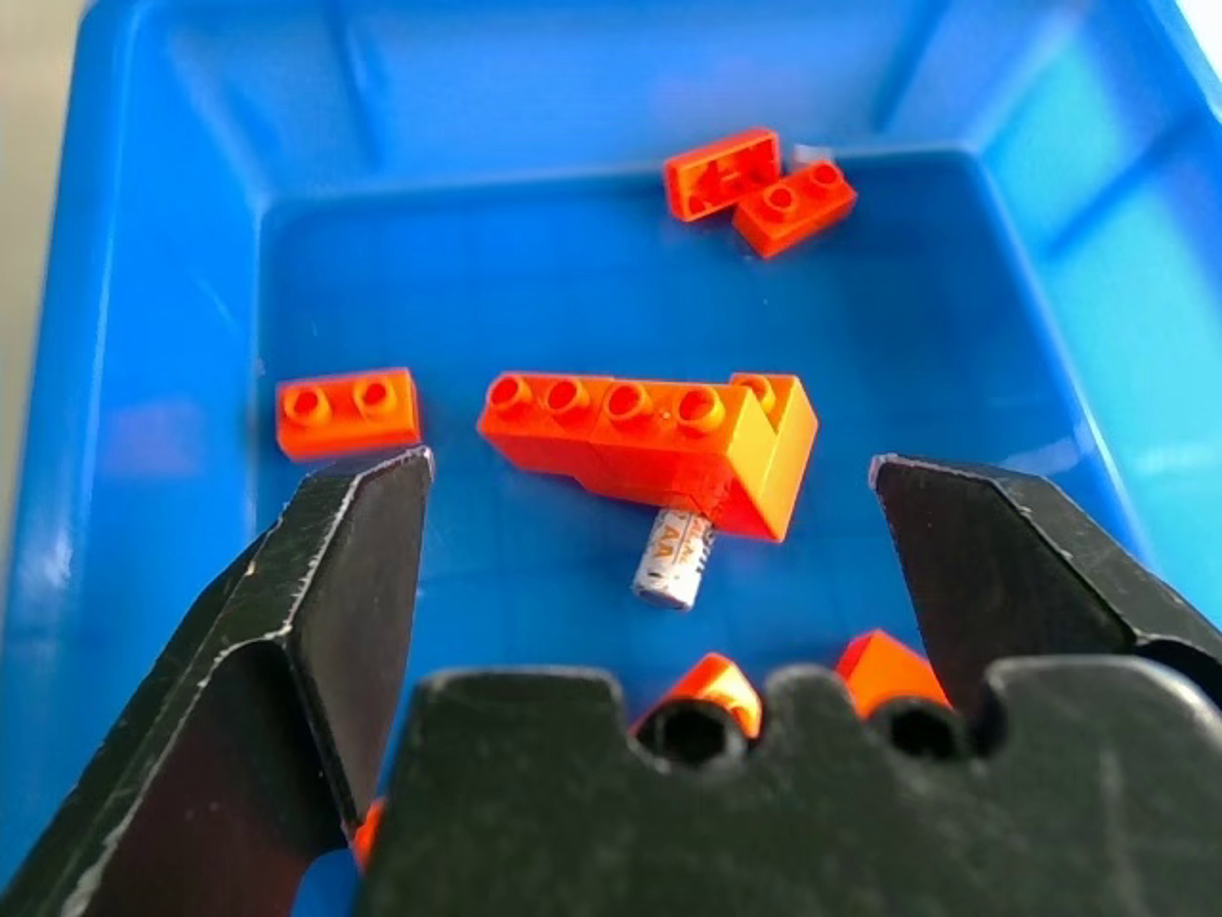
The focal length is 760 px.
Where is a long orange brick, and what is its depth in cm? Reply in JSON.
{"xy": [638, 428], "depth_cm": 14.9}
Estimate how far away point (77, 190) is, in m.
0.13
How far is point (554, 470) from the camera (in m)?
0.17
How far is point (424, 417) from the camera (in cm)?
18.1
